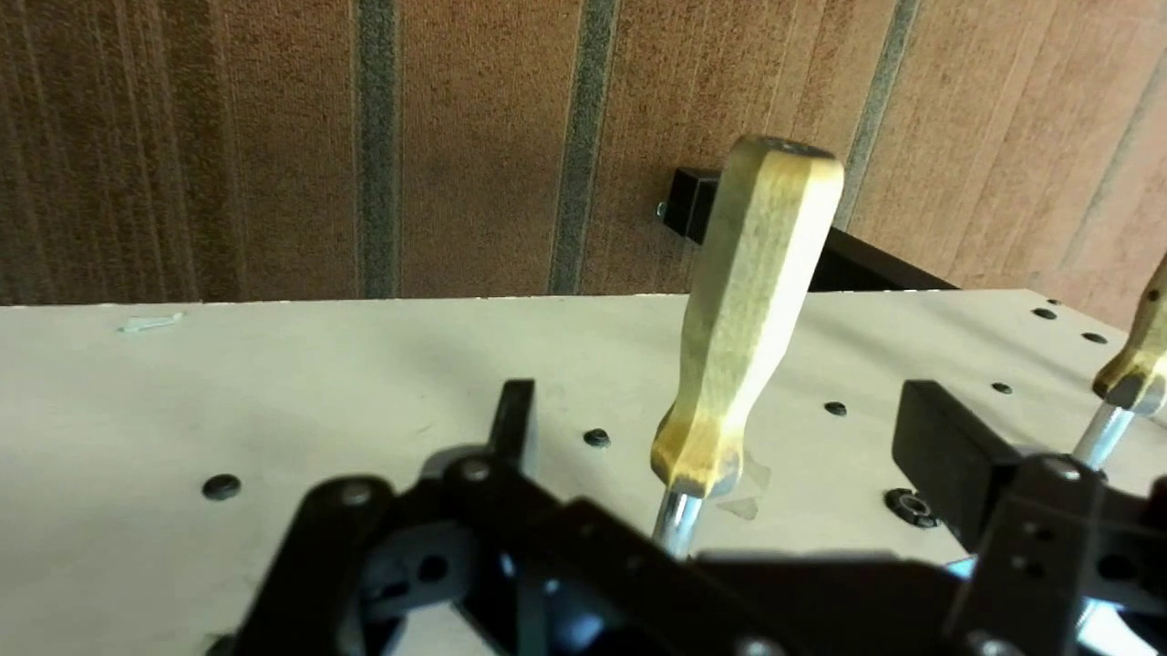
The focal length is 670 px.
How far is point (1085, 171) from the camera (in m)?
1.705
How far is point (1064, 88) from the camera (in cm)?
152.1
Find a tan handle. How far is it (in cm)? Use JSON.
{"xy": [779, 185], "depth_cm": 19.0}
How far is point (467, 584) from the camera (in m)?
0.117
